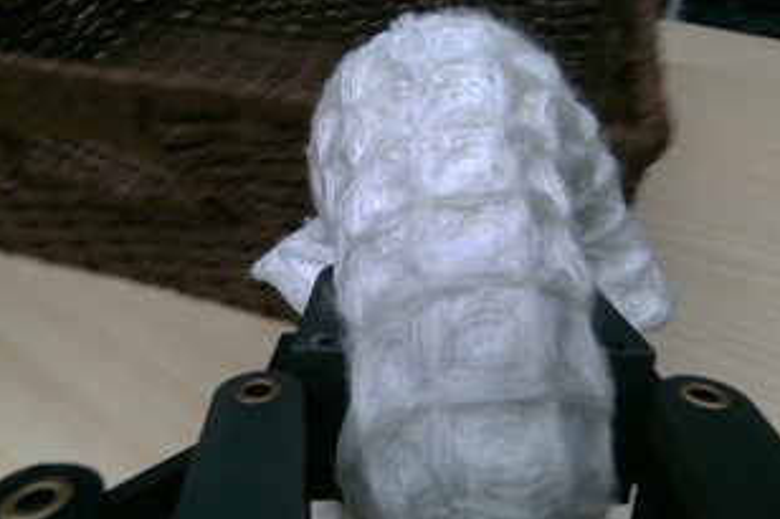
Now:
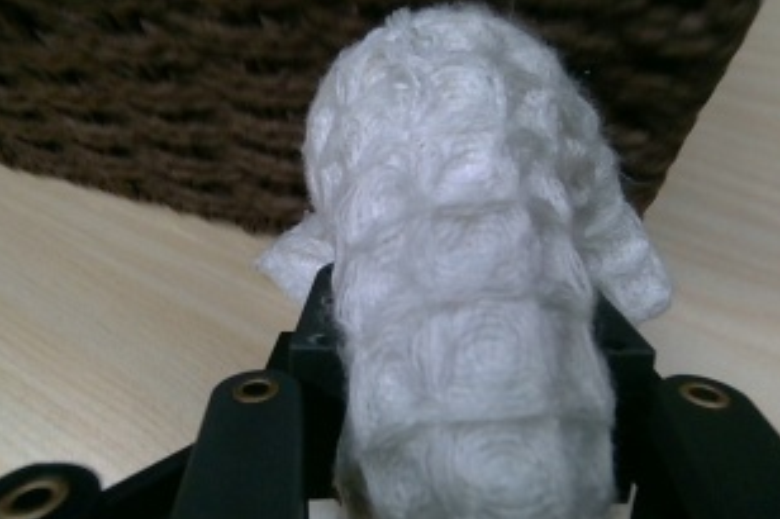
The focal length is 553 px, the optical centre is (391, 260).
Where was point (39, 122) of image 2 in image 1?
[217, 269]
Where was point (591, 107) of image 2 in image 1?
moved
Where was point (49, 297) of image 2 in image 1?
[213, 381]
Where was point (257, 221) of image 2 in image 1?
hidden
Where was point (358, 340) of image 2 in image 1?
moved
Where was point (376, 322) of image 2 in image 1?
moved
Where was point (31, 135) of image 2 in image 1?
[207, 275]
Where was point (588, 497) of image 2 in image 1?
on the gripper
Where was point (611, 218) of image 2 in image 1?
moved
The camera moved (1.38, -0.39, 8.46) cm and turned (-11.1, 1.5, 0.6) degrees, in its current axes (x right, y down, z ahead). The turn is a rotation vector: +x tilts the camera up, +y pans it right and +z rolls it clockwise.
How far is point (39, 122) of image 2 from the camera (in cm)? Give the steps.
Same point in image 1: (217, 269)
Lens distortion: small
Without the rotation = (217, 269) rotated by (11.1, -1.5, -0.6) degrees = (198, 162)
Parallax in x = 198 - 39 = 159 px
Pixels from centre = 198 - 391 = -193 px
Depth = (focal length * move right - pixels from centre * move ahead) / parallax = (553 * 1.38 - (-193) * 8.46) / 159 = (763.14 - (-1632.78)) / 159 = 2395.92 / 159 = 15.1 cm
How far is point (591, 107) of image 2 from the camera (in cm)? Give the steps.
Same point in image 1: it moved, so can't triangulate
Depth: about 7.7 cm
